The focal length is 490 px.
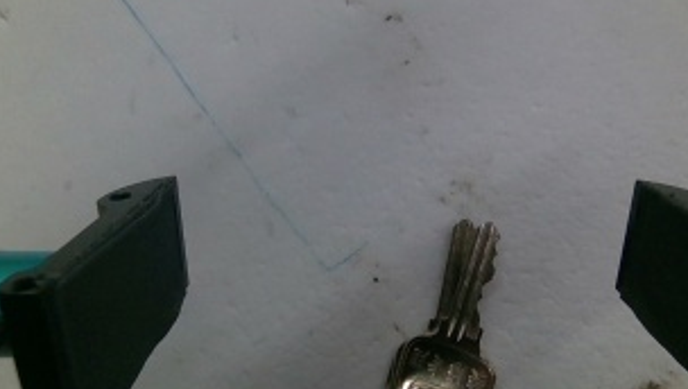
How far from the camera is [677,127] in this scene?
0.13 metres

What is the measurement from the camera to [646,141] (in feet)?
0.44

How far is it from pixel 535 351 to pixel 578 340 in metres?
0.01

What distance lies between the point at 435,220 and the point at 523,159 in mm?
30

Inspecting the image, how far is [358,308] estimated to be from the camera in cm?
13.2

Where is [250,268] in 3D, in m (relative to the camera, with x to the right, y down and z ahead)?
(-0.025, 0.020, 0.135)

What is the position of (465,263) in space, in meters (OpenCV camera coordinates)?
(0.032, 0.018, 0.131)

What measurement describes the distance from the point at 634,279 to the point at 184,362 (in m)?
0.11

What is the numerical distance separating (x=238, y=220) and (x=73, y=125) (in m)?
0.06

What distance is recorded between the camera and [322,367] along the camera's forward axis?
0.428 ft

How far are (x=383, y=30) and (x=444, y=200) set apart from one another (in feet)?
0.17

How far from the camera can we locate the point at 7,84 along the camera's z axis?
147mm

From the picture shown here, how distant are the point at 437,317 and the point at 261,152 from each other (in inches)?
2.60

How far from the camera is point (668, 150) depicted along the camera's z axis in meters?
0.13

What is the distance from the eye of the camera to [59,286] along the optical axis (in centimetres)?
5.9

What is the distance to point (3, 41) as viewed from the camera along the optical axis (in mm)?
149

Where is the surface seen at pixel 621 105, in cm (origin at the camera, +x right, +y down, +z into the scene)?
(7.8, -2.5, 13.5)

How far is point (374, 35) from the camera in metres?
0.14
